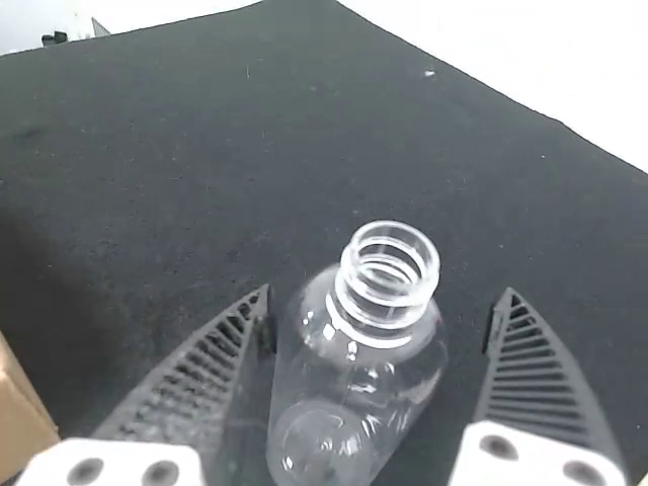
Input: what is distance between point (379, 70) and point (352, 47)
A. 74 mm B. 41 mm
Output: B
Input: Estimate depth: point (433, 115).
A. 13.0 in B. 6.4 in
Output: A
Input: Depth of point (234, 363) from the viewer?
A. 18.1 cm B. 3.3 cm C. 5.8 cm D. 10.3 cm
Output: D
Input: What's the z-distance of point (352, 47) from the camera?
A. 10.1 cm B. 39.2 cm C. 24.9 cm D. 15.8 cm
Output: B
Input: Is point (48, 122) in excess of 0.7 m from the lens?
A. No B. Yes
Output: A
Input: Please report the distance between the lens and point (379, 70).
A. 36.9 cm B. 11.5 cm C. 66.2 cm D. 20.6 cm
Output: A
